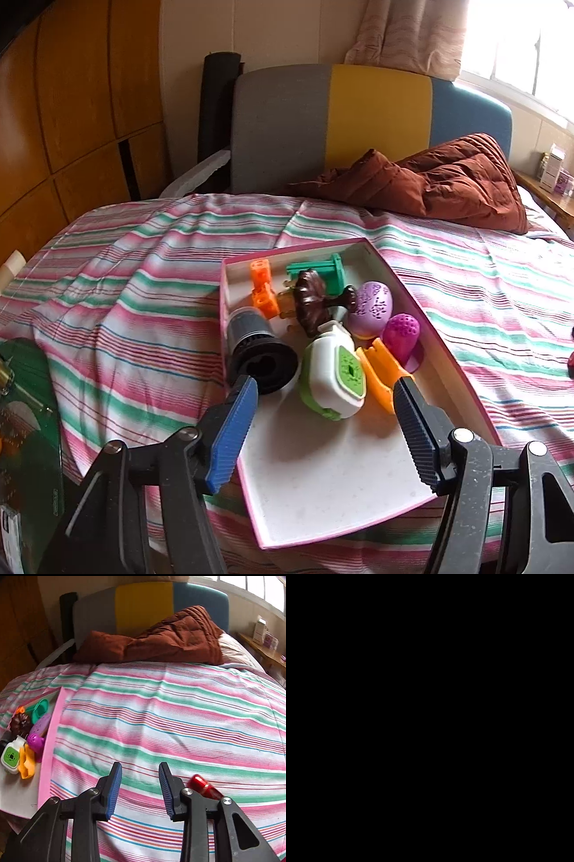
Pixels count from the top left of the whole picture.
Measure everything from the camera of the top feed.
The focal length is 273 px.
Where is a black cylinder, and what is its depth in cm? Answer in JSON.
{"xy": [260, 353], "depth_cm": 19.6}
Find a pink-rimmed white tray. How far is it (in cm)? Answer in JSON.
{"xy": [327, 477], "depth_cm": 17.4}
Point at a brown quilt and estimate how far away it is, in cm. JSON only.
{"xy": [450, 185], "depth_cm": 46.0}
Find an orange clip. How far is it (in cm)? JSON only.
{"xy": [383, 375], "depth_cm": 21.9}
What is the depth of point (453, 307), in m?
0.310
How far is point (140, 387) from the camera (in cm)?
21.8
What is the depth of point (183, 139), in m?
1.051
